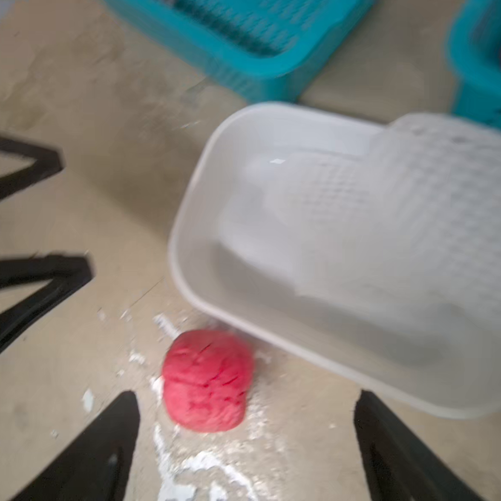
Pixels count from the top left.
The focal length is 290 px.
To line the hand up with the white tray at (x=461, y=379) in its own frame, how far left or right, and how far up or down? You'd move 5.6 in right and 2.9 in down.
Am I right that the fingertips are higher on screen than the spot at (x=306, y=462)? Yes.
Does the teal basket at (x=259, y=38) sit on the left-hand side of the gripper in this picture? No.
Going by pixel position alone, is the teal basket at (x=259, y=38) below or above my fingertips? The teal basket at (x=259, y=38) appears above the fingertips in the photo.
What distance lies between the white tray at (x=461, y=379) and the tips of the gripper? About 6.9 in.
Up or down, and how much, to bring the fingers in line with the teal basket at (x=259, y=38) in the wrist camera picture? 5.4 in up in the wrist view.
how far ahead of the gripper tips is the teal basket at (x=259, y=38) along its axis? 12.9 in along the approach axis.
